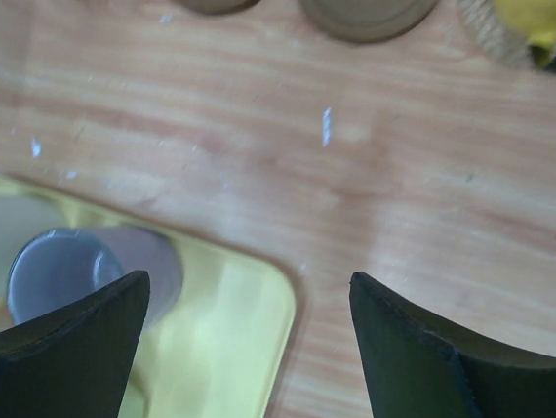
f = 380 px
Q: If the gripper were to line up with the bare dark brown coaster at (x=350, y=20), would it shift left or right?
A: right
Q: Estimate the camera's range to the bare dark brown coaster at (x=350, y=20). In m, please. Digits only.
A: 0.26
